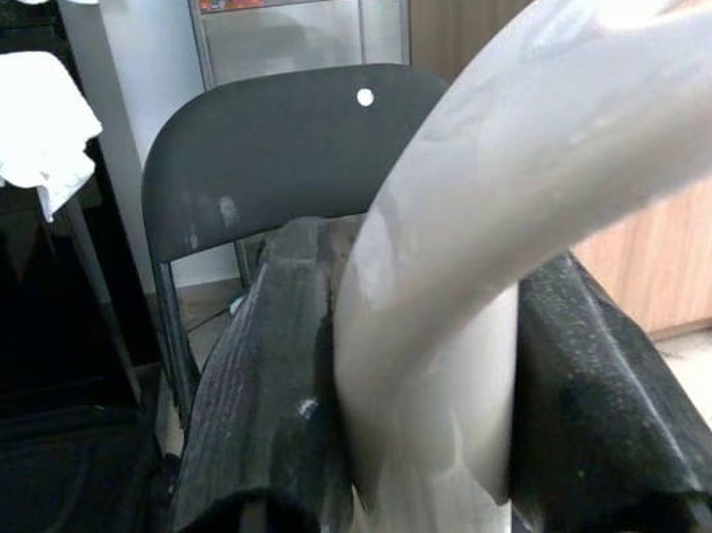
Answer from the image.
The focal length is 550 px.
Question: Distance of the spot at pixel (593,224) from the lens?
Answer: 6.2 cm

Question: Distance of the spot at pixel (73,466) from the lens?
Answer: 82.8 cm

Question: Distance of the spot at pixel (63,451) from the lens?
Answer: 84.9 cm

